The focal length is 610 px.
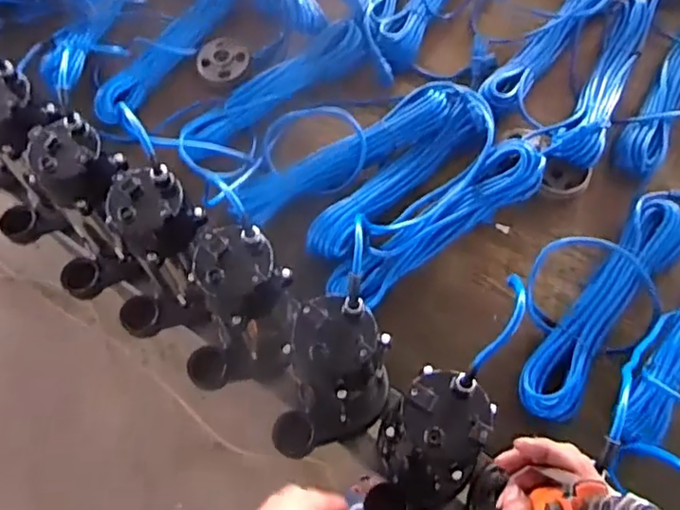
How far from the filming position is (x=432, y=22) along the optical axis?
1.04 m

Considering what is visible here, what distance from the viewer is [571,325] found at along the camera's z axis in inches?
32.01

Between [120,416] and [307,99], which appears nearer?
[307,99]

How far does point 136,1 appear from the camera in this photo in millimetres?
1100

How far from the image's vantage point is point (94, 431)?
1695mm

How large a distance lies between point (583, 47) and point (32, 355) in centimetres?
163.5

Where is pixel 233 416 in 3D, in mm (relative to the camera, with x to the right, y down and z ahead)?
(-281, 427, 1602)

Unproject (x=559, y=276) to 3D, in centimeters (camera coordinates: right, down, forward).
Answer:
(31.6, 3.1, 88.1)

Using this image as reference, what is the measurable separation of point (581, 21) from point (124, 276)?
0.83 meters

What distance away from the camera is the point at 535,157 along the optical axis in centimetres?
84.6

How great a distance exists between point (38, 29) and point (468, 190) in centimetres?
81.1

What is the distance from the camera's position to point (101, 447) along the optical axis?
167.5 centimetres

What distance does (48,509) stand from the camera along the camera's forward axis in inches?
64.99

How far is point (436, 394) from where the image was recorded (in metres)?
0.57

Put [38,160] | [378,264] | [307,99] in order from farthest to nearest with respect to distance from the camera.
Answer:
1. [307,99]
2. [378,264]
3. [38,160]

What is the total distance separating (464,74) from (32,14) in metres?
0.76

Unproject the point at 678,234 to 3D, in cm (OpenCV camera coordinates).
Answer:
(47.2, -2.8, 85.4)

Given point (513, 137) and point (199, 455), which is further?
point (199, 455)

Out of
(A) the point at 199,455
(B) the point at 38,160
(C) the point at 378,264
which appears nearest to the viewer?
(B) the point at 38,160

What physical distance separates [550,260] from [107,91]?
733 millimetres

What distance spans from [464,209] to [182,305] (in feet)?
1.36

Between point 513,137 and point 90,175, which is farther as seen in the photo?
point 513,137

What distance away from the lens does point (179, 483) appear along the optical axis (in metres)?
1.61
